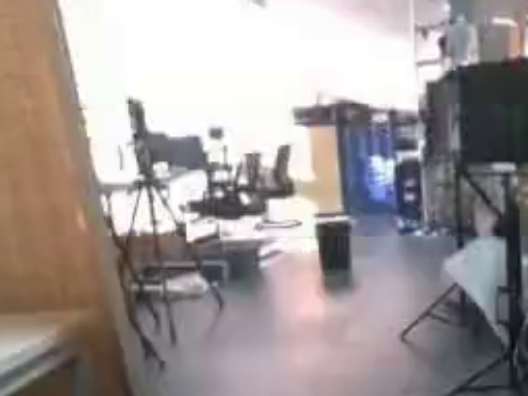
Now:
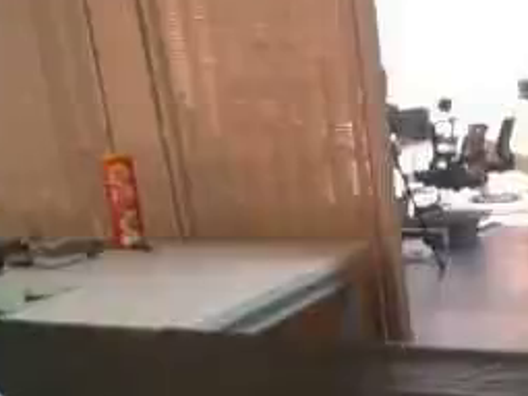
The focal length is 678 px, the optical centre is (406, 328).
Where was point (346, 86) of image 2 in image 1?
[57, 143]
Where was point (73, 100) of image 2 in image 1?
out of view
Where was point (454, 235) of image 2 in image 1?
[234, 266]
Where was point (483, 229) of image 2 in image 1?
[264, 257]
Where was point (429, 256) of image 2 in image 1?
[207, 291]
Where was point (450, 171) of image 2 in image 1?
[227, 200]
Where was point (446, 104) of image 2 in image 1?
[217, 133]
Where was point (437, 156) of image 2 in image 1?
[212, 185]
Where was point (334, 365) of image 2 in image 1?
out of view
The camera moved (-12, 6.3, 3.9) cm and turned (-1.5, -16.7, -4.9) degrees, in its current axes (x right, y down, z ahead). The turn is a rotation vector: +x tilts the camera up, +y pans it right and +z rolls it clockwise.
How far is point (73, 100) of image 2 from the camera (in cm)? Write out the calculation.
Same point in image 1: out of view, so can't triangulate
Depth ≈ 166.1 cm
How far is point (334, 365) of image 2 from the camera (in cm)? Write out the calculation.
Same point in image 1: out of view, so can't triangulate
Depth ≈ 69.6 cm
